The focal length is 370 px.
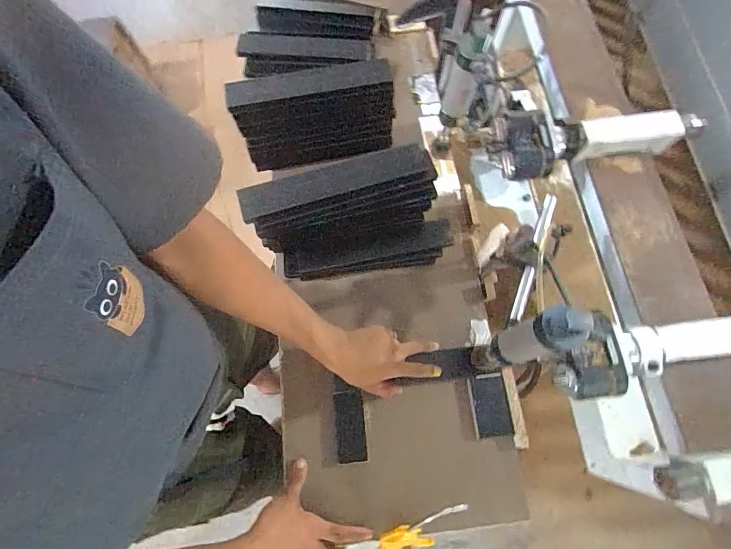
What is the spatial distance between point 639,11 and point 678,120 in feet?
3.672

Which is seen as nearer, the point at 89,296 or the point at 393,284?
the point at 89,296

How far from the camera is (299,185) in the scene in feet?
1.793

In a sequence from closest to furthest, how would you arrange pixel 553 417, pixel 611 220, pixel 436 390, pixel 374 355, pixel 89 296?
pixel 89 296
pixel 374 355
pixel 436 390
pixel 611 220
pixel 553 417

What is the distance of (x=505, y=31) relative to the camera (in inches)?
42.47

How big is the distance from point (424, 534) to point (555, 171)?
3.155 ft

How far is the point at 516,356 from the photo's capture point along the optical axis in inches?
19.56

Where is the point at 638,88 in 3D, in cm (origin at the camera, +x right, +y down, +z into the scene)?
(127.1, -86.5, 171.3)

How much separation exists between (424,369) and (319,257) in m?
0.257

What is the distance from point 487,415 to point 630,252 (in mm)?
437

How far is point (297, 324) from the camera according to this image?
51.6 centimetres

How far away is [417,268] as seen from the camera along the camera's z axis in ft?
2.285

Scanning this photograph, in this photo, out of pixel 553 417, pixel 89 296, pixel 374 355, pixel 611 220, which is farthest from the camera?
pixel 553 417

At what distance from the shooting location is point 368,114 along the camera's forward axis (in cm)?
66.4

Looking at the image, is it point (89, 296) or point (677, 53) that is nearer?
point (89, 296)

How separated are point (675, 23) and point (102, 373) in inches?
83.40

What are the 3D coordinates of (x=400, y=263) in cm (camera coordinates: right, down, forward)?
(6.5, -2.1, 68.5)

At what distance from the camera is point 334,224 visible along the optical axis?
0.587 m

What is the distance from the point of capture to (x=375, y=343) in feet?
1.892

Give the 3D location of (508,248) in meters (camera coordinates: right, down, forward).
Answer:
(0.219, -0.040, 0.564)

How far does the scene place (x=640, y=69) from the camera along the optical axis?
1659 mm

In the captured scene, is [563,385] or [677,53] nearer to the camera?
[563,385]

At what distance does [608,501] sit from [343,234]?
137.3 centimetres
